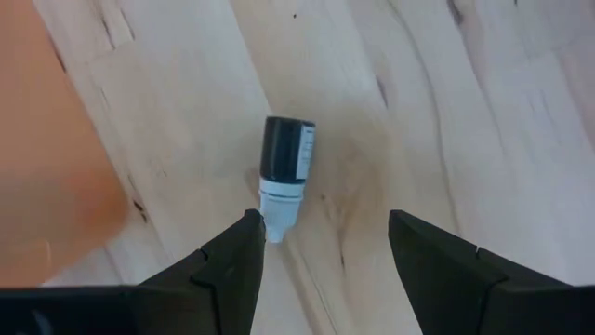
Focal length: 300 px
Input: Given the spot at pixel (387, 65) and the spot at pixel (174, 308), return the one closer to the camera. Format: JSON
Output: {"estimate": "spot at pixel (174, 308)"}
Input: how far between the spot at pixel (495, 192) and the spot at pixel (174, 308)
Report lengths in millimetres. Roughly is fine. Format: JSON
Output: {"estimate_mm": 124}
Input: Tell me if the spot at pixel (446, 175) is beyond 300 millimeters from the camera. Format: JSON
Output: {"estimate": false}
Input: Could you estimate how far the spot at pixel (513, 55) is from the camera (millimetres)? Roughly is fine. Format: JSON
Output: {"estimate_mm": 115}
Input: Give an estimate of the distance between the spot at pixel (446, 175) and the spot at pixel (387, 65). Report lengths in millimetres. Roughly is fine. Format: JSON
Output: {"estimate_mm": 50}
Input: Give the depth of the spot at pixel (46, 63) relative to the camera. Report lengths in millimetres. Roughly is fine. Format: JSON
Output: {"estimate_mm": 133}
